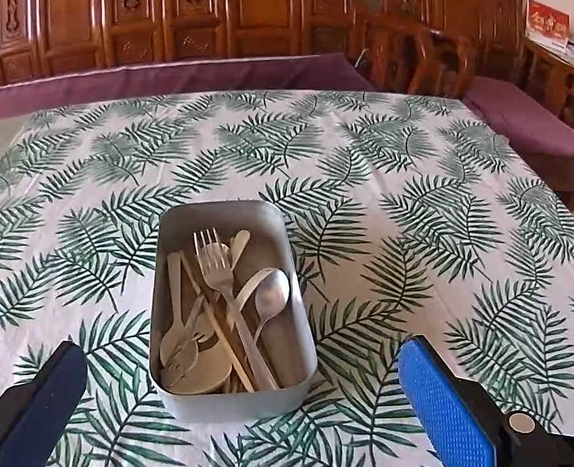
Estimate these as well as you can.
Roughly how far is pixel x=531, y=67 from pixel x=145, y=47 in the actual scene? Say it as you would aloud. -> One hundred fifty-seven centimetres
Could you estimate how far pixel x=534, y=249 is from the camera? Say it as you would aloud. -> Forty-six centimetres
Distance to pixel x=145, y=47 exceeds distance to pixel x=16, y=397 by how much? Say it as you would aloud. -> One hundred thirteen centimetres
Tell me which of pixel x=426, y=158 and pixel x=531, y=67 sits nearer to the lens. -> Pixel x=426, y=158
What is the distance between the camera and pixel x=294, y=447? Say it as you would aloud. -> Twenty-seven centimetres
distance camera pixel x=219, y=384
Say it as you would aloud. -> Twenty-eight centimetres
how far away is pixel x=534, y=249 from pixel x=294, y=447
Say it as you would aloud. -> Forty-one centimetres
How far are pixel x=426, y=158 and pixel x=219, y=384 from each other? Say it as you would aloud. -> Fifty centimetres
